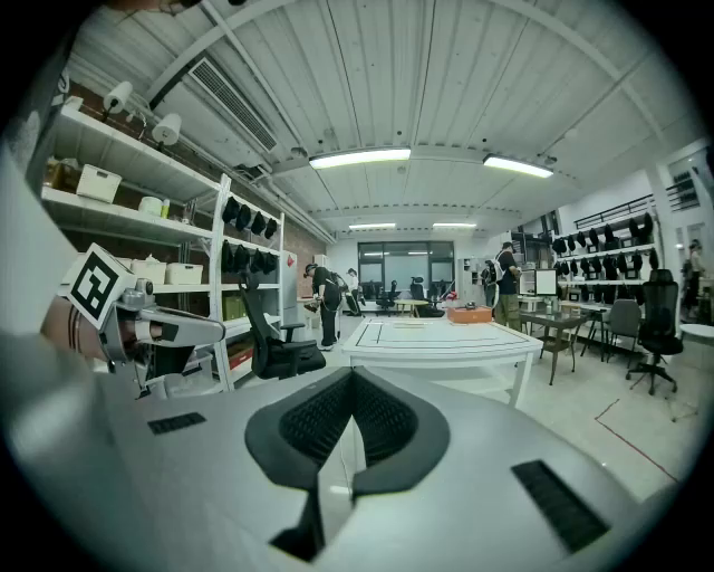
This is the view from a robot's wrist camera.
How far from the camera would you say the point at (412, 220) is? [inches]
Its depth is about 173.8 inches.
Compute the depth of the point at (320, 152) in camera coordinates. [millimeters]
It's 2004 millimeters away.
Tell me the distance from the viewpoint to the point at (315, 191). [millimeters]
Depth: 3107 millimeters.
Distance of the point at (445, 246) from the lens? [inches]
Somewhere near 183.7 inches.
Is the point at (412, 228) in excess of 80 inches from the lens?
Yep.
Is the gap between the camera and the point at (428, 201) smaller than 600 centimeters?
Yep.
